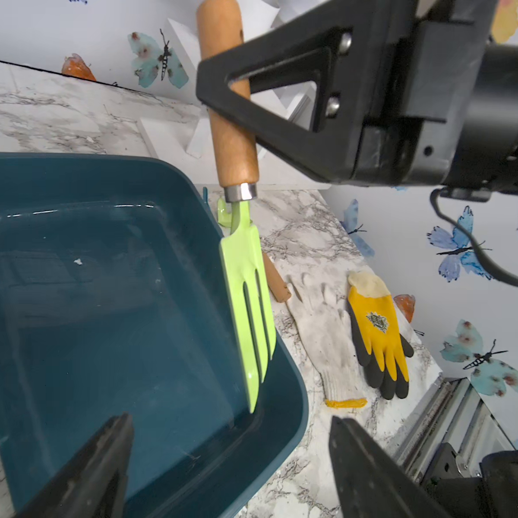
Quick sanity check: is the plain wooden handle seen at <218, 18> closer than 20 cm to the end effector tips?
Yes
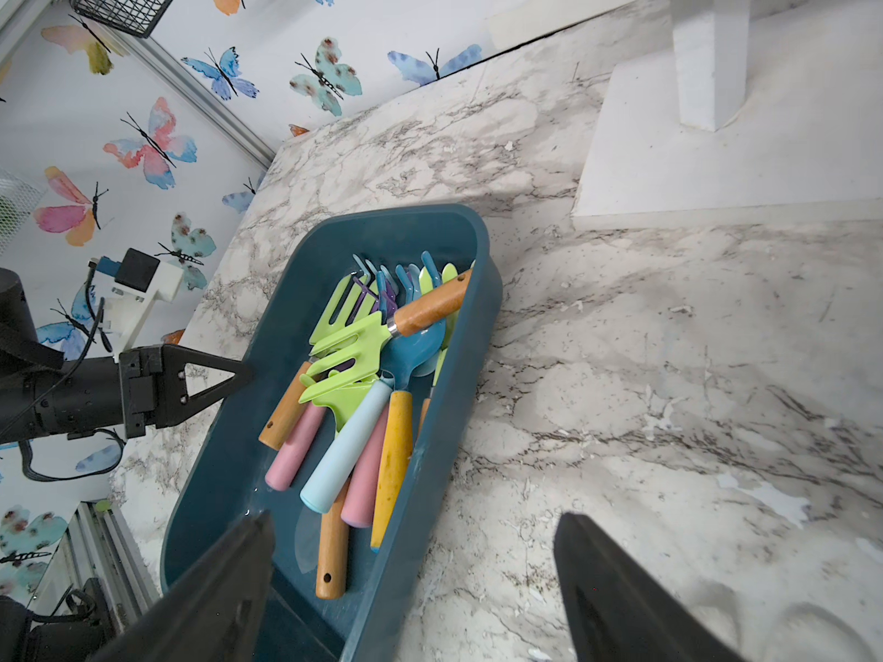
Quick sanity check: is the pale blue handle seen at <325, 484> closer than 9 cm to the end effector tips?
No
